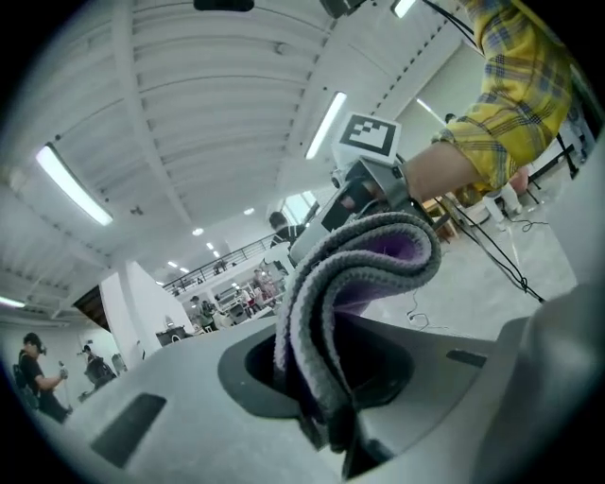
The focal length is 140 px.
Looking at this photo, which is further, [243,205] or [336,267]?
[243,205]

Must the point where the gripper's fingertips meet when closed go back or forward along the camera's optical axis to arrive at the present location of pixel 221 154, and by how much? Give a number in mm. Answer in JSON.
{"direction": "forward", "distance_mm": 1549}

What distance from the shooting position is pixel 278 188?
305.5 centimetres

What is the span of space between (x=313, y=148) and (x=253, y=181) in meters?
1.278

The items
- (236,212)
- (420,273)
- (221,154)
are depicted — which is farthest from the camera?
(236,212)

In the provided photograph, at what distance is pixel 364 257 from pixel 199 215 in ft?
10.054

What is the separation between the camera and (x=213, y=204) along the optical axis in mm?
2427

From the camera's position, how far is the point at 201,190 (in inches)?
77.45

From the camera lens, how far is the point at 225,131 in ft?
4.574

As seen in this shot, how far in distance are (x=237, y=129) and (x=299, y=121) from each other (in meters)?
0.941

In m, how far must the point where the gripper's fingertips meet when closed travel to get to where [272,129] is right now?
2.460

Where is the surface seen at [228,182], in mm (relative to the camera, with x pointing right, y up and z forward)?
(-1398, 1048, 2221)

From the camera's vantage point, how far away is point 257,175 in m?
2.495

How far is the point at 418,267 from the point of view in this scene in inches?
2.97

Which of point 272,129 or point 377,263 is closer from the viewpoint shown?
point 377,263

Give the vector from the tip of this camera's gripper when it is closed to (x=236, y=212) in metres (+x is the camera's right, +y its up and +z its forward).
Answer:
(-1.457, 0.671, 2.600)

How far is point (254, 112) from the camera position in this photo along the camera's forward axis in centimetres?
138.0

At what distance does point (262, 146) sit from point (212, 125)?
86.6 cm

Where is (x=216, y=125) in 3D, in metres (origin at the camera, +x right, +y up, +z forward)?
(-1.093, 1.397, 1.241)

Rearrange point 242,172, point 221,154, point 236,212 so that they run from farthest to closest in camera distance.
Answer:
point 236,212
point 242,172
point 221,154

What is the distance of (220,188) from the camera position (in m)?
2.209

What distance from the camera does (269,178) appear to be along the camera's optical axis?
2.783 m

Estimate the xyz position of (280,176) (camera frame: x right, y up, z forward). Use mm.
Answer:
(-572, 1372, 2781)

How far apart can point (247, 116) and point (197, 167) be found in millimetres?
972

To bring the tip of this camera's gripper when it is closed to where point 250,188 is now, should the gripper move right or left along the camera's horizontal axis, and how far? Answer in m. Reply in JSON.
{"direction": "left", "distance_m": 1.192}

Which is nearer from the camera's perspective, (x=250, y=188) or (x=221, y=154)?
(x=221, y=154)

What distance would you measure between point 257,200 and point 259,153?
1.097 meters
